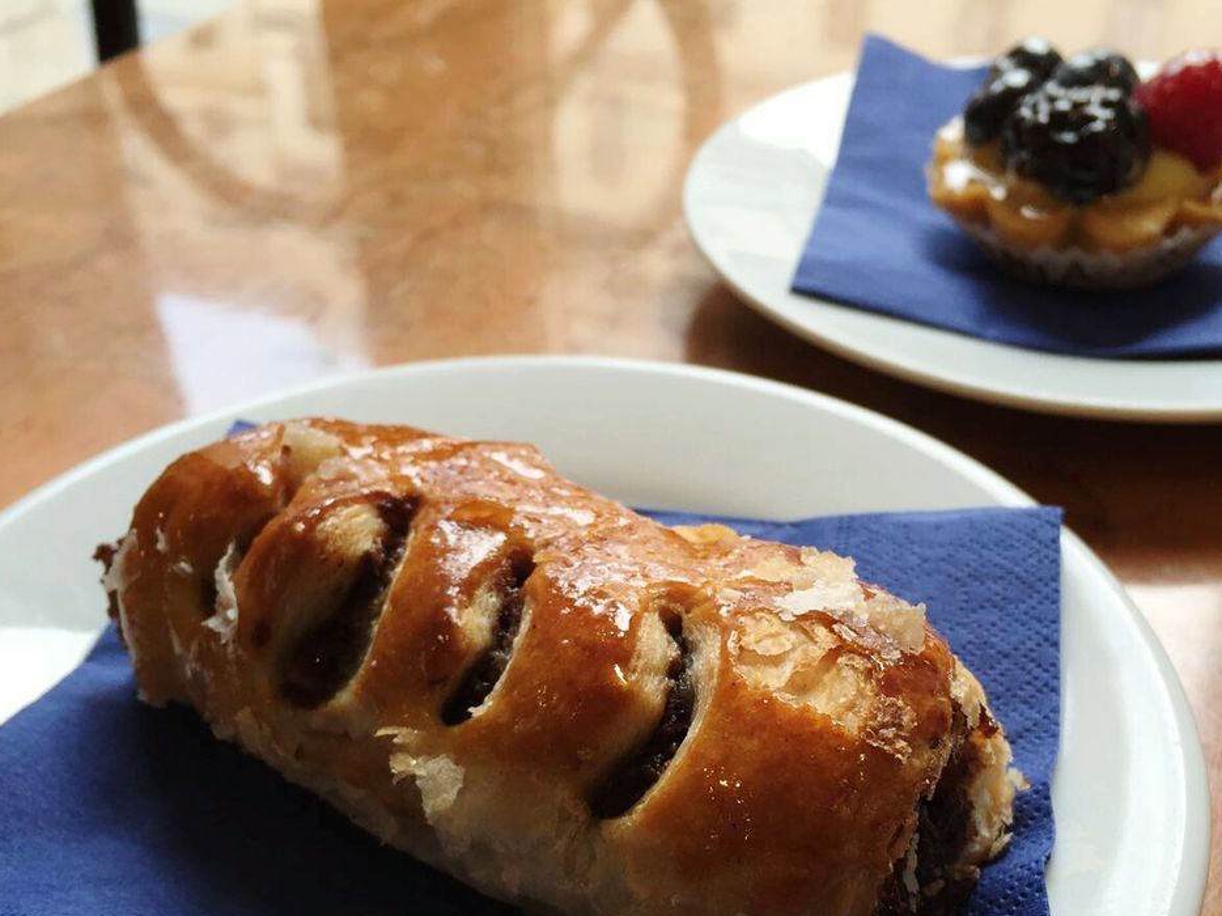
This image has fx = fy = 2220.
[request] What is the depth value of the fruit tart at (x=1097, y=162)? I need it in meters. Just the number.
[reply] 0.44
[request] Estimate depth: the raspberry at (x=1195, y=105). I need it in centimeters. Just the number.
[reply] 45
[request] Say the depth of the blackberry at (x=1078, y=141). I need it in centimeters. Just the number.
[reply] 44
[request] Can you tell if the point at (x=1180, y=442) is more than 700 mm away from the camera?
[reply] No
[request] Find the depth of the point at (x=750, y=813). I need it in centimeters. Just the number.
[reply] 31
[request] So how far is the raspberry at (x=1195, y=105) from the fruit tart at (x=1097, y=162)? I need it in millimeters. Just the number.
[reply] 24
